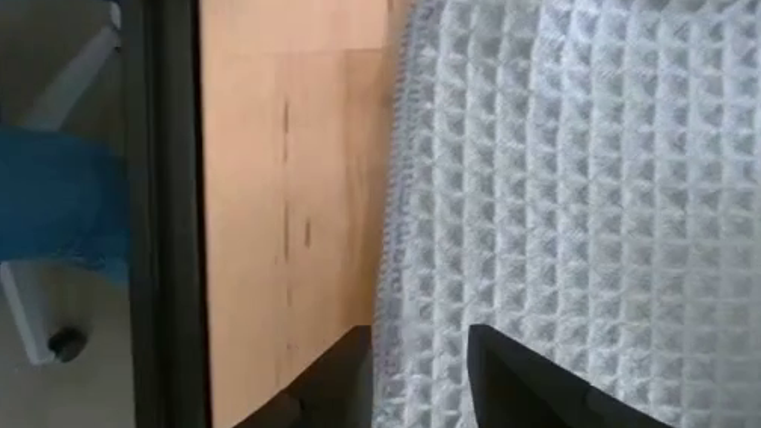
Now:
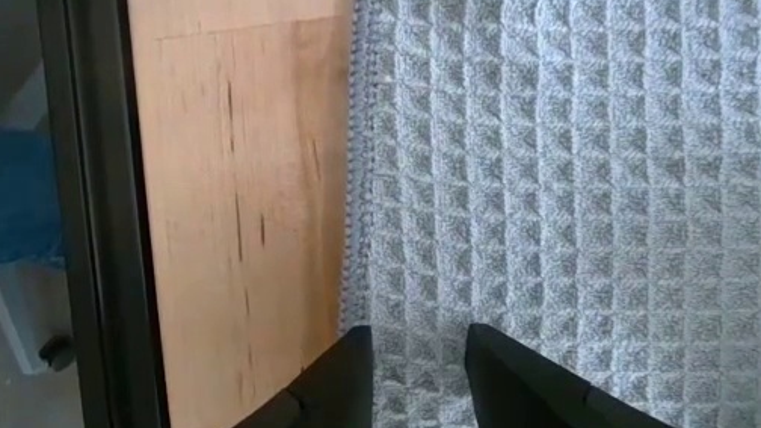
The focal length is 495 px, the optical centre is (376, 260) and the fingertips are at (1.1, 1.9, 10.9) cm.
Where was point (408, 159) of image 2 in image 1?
[442, 176]
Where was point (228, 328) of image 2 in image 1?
[271, 323]
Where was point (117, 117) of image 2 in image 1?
[183, 127]
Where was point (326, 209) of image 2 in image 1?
[367, 218]
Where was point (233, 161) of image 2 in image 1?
[285, 170]
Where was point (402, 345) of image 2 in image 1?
[429, 342]
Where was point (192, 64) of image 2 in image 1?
[254, 82]
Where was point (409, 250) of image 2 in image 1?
[440, 257]
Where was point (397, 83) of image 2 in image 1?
[436, 110]
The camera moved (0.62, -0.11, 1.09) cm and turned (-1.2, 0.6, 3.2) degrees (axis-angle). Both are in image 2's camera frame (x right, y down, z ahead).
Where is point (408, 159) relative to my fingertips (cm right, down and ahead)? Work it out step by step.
Same point in image 1: (442, 176)
Lens distortion: small
Without the rotation = (442, 176) rotated by (1.2, -0.6, -3.2) degrees = (432, 162)
Disparity in x = 432 - 408 = 24 px
Pixels from centre = 432 - 376 = 56 px
Depth = (focal length * move right - pixels from centre * move ahead) / disparity = (495 * 0.62 - 56 * 1.09) / 24 = (306.9 - 61.04) / 24 = 245.86 / 24 = 10.2 cm
Right of the camera = (x - centre x) * depth / focal length = (408 - 376) * 10.2 / 495 = 0.7 cm
Down from the camera = (y - centre y) * depth / focal length = (159 - 260) * 10.2 / 495 = -2.1 cm
From the fingertips = (right, down, depth) - fingertips = (0.7, -2.1, 10.2) - (1.1, 1.9, 10.9) = (-0.4, -4.0, -0.7) cm
Would the fingertips close on that exact spot? no
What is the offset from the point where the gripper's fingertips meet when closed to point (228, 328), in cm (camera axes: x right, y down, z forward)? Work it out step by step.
Same point in image 1: (271, 323)
Lens distortion: small
Without the rotation = (271, 323) rotated by (1.2, -0.6, -3.2) degrees = (269, 319)
Disparity in x = 269 - 228 = 41 px
Pixels from centre = 269 - 376 = -107 px
Depth = (focal length * move right - pixels from centre * move ahead) / disparity = (495 * 0.62 - (-107) * 1.09) / 41 = (306.9 - (-116.63)) / 41 = 423.53 / 41 = 10.3 cm
Right of the camera = (x - centre x) * depth / focal length = (228 - 376) * 10.3 / 495 = -3.1 cm
Down from the camera = (y - centre y) * depth / focal length = (328 - 260) * 10.3 / 495 = 1.4 cm
From the fingertips = (right, down, depth) - fingertips = (-3.1, 1.4, 10.3) - (1.1, 1.9, 10.9) = (-4.2, -0.5, -0.6) cm
Would the fingertips close on that exact spot? maybe
